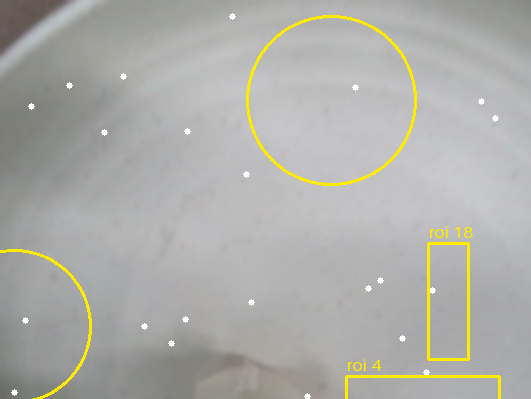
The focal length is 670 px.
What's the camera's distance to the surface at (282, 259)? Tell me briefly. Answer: I'd say 15.9 centimetres.
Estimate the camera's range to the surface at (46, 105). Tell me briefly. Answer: I'd say 15.6 centimetres.
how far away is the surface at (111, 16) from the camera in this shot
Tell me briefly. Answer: Maybe 15.0 centimetres.
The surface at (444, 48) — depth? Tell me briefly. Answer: The surface at (444, 48) sits about 15.1 centimetres away.
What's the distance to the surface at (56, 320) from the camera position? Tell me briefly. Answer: Somewhere near 16.0 centimetres.
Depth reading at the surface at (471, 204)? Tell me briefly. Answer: Maybe 15.6 centimetres.
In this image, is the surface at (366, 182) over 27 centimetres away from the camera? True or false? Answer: false
